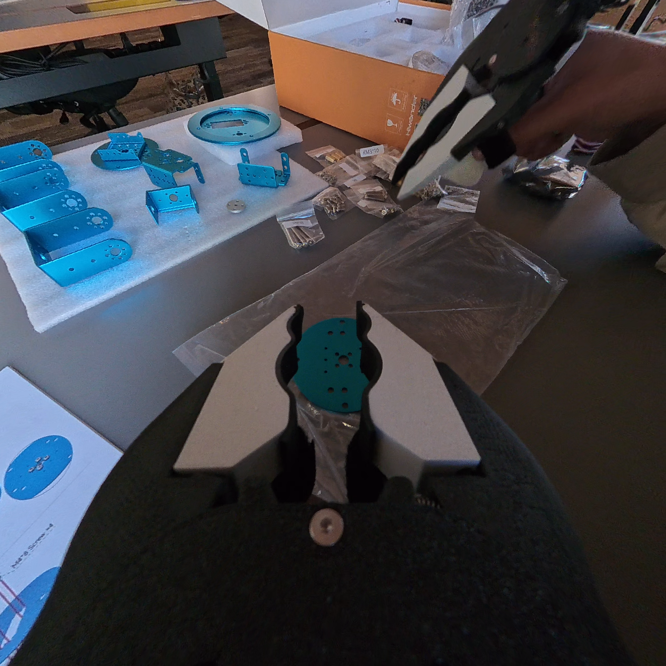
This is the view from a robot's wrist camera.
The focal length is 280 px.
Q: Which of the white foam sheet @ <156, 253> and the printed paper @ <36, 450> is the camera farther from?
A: The white foam sheet.
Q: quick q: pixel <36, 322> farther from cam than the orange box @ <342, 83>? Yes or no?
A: No.
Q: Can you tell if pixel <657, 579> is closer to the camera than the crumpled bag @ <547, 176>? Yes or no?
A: Yes.
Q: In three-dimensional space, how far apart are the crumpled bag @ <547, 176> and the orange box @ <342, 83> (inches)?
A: 11.1 inches.
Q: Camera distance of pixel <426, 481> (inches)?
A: 2.5 inches.
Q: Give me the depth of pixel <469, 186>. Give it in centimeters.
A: 34.1 centimeters.
